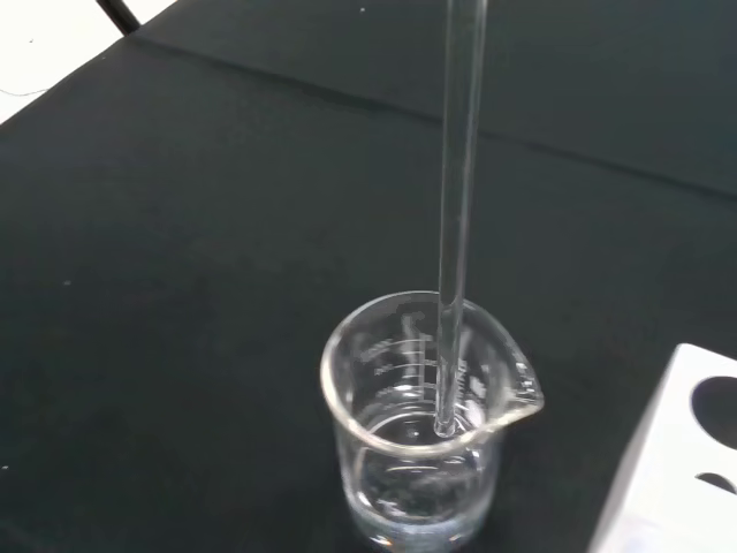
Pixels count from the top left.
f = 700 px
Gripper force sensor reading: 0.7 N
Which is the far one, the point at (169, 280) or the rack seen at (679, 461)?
the point at (169, 280)

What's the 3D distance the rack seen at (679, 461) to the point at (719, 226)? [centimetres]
22.9 cm

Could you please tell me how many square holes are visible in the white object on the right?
The holes visible in the white object are rounded, not square.

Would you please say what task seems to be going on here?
Placing or moving a glass rod in a beaker

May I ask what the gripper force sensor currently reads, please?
0.7 N

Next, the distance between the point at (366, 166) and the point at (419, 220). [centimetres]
6.2 cm

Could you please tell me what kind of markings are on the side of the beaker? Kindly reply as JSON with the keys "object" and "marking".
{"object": "beaker", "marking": "graduation lines"}

